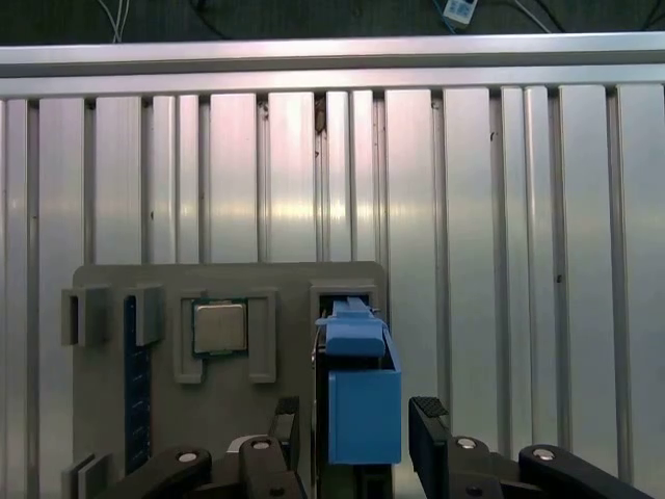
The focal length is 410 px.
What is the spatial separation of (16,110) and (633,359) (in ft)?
1.499

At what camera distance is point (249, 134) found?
0.283 meters

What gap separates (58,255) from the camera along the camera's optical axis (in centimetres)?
28.1

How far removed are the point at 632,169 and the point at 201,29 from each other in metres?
1.180

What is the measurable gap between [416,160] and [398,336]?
11.9 cm

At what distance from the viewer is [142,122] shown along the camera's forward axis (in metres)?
0.287

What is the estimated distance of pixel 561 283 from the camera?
11.07 inches

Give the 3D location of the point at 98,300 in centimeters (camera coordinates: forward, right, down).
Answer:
(26.1, -14.8, 3.0)

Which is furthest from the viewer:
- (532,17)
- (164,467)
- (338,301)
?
(532,17)

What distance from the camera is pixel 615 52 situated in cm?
27.9

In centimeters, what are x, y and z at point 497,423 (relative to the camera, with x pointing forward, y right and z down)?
(27.5, 11.2, 11.4)

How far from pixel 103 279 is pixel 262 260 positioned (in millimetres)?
106

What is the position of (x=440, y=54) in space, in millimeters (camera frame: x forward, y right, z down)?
(281, 76, -137)

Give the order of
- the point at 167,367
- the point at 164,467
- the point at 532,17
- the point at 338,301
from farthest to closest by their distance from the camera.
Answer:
the point at 532,17, the point at 167,367, the point at 338,301, the point at 164,467

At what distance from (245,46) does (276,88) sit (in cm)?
3.7

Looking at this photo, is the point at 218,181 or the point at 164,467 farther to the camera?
the point at 218,181

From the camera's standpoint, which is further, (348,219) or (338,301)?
(348,219)

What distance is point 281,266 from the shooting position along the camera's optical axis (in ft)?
0.889

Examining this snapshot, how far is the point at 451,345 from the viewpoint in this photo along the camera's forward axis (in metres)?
0.277

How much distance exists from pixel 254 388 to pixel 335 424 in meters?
0.164

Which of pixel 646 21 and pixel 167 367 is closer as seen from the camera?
pixel 167 367

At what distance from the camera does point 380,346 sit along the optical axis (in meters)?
0.116

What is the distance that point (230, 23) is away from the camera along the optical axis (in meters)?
1.141
